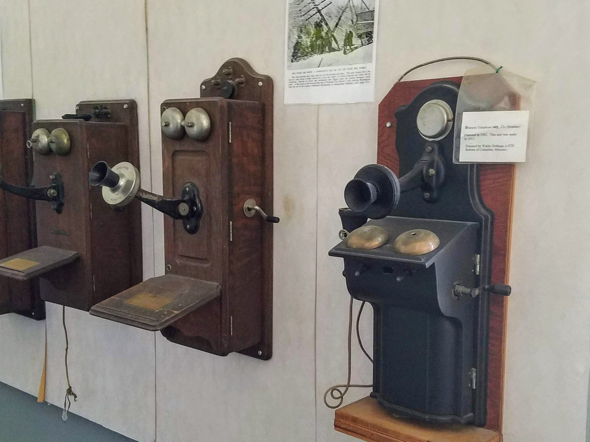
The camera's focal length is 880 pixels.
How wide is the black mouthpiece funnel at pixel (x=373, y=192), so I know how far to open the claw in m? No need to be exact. 0.1
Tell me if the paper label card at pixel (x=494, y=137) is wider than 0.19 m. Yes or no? No.
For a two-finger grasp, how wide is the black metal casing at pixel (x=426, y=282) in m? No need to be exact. 0.3
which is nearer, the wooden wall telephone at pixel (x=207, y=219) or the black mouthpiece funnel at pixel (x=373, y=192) black mouthpiece funnel
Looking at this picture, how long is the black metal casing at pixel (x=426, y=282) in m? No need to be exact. 0.6
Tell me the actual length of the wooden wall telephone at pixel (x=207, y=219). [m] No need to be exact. 0.6
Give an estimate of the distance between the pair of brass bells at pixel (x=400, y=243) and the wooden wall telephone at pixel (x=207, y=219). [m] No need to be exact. 0.5
